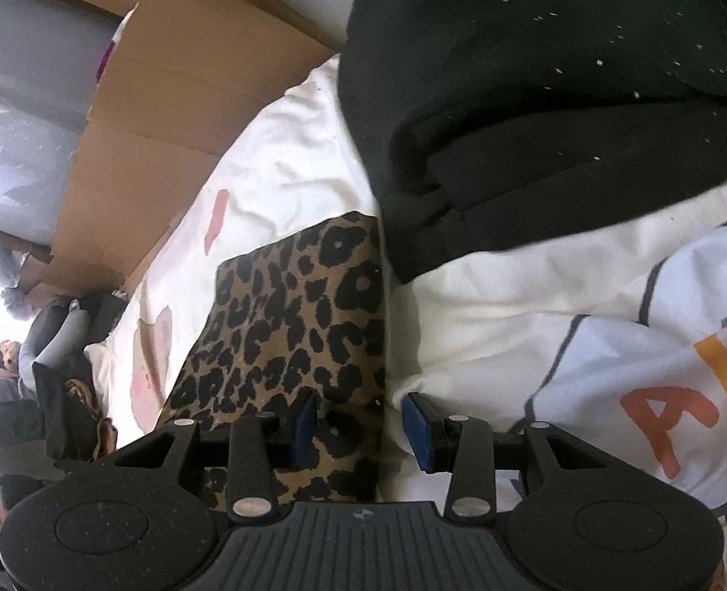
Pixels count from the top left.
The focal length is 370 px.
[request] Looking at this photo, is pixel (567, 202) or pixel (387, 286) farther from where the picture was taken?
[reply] pixel (387, 286)
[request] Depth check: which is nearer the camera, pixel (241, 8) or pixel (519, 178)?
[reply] pixel (519, 178)
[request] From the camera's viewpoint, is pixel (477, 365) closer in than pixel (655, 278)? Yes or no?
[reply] No.
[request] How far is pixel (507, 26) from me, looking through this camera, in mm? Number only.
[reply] 117
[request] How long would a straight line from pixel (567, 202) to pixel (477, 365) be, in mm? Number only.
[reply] 70
